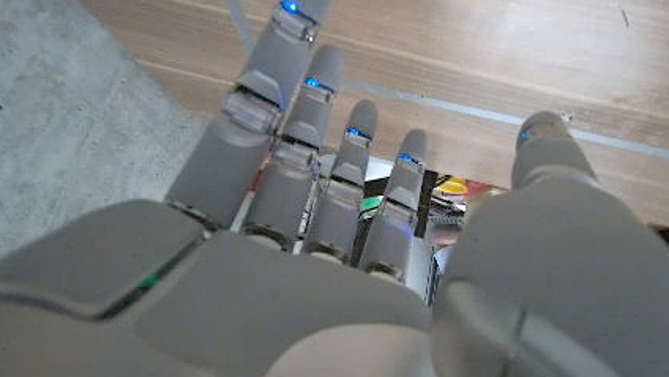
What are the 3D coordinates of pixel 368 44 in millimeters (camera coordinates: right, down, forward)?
(41, -153, 395)

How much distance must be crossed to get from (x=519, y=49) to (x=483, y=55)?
0.037 m

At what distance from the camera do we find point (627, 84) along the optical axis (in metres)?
0.323

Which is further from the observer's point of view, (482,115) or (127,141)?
(127,141)

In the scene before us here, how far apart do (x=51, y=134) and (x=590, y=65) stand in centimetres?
65.7

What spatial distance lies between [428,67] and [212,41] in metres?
0.287

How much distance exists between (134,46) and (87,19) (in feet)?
0.192

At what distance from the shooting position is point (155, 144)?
2.352 feet

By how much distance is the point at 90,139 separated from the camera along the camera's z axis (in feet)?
1.890

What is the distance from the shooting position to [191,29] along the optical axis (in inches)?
18.60

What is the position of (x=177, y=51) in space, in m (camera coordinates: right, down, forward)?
(-0.220, -0.184, 0.538)

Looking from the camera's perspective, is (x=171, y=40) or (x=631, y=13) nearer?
(x=631, y=13)

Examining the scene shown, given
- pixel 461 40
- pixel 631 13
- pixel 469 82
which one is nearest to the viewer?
pixel 631 13

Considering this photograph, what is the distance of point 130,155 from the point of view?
662mm

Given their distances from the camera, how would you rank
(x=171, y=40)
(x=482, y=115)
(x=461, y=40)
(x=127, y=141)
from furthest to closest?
(x=127, y=141) > (x=171, y=40) > (x=482, y=115) > (x=461, y=40)

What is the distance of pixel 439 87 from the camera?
43.0 cm

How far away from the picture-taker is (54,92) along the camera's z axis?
0.506 meters

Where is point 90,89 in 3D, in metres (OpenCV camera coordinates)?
(-0.339, -0.132, 0.553)

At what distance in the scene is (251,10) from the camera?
0.404 m

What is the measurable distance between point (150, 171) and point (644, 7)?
764mm

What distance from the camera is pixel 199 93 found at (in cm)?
66.4

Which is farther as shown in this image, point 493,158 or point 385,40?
point 493,158

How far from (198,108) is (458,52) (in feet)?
1.763
